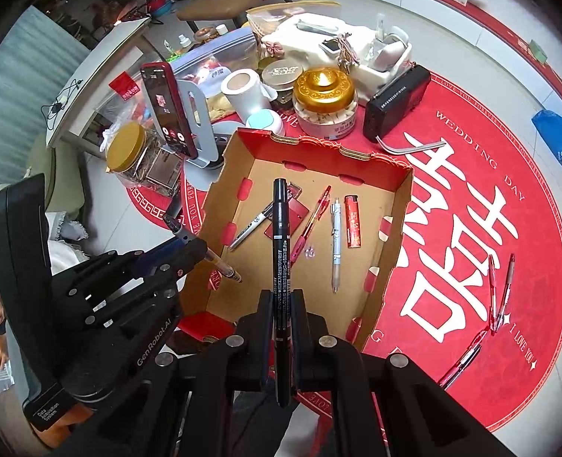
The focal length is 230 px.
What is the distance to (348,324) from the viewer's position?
29.9 centimetres

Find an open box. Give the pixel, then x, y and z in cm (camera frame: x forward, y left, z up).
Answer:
[377,299], at (24.7, -11.6, -8.4)

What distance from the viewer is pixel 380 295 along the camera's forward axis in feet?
0.795

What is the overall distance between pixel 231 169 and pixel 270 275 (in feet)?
0.546

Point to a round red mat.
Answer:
(532, 214)

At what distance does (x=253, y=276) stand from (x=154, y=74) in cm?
32.1

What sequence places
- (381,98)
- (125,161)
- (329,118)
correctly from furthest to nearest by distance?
(125,161)
(329,118)
(381,98)

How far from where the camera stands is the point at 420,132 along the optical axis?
32.3cm

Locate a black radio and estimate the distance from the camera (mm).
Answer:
[397, 102], 260 mm

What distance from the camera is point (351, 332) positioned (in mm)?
295

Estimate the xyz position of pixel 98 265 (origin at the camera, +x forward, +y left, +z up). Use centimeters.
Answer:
(13.0, 13.6, -2.6)

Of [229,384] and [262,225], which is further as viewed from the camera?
[262,225]

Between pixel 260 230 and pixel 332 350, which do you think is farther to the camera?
pixel 260 230

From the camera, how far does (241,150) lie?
12.94 inches

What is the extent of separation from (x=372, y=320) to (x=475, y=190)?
11.34 inches

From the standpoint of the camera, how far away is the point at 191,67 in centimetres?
31.5

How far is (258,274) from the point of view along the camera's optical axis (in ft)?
1.121

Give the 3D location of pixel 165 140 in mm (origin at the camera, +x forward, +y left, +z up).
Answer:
(326, 190, 146)

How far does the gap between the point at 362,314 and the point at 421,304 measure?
9.4 centimetres

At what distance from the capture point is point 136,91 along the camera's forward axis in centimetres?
32.7
